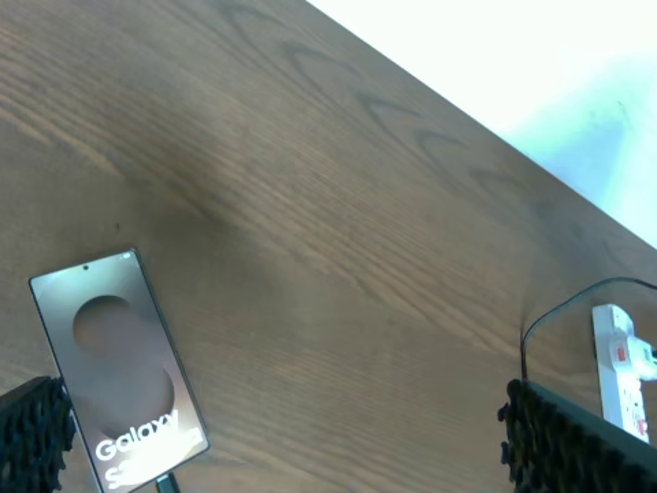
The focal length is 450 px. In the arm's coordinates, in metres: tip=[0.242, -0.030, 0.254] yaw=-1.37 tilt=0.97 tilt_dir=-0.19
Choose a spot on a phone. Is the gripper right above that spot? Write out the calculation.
Phone: at (119, 364)
Going straight down, the gripper lands at: (109, 426)
Error right in the picture ≈ 0.000 m
Error up in the picture ≈ 0.041 m
Picture right, in the arm's axes = (cos(yaw), sin(yaw)) = (cos(-1.37), sin(-1.37)) = (0.199, -0.980)
Picture up, in the arm's axes = (-sin(yaw), cos(yaw)) = (0.980, 0.199)
Move = error right * picture right + error up * picture up = 0.000 * (0.199, -0.980) + 0.041 * (0.980, 0.199) = (0.040, 0.008) m
New position = tip + move = (0.242, -0.030) + (0.040, 0.008) = (0.282, -0.022) m
Length of the move = sqrt(0.040^2 + 0.008^2) = 0.041 m
Lined up (within 0.02 m)? 0.041 >= 0.02, so no
